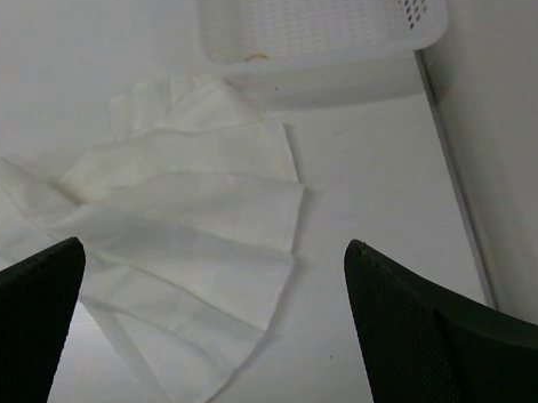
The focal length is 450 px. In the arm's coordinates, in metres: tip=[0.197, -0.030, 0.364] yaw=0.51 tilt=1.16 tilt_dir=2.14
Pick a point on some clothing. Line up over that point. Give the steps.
Clothing: at (176, 240)
Spot straight below the gripper: (265, 299)
Offset right in the image ≈ -0.090 m
Offset up in the image ≈ 0.057 m
Image right, in the arm's axes = (cos(yaw), sin(yaw)) = (cos(0.51), sin(0.51)) = (0.873, 0.488)
Image up, in the arm's axes = (-sin(yaw), cos(yaw)) = (-0.488, 0.873)
Move = offset right × image right + offset up × image up = -0.090 × (0.873, 0.488) + 0.057 × (-0.488, 0.873) = (-0.106, 0.006) m
Goal = tip + move = (0.197, -0.030) + (-0.106, 0.006) = (0.091, -0.024) m
Length of the move = √((-0.106)² + 0.006²) = 0.106 m
Lined up before the move (within 0.02 m)? 0.106 ≥ 0.02, so no
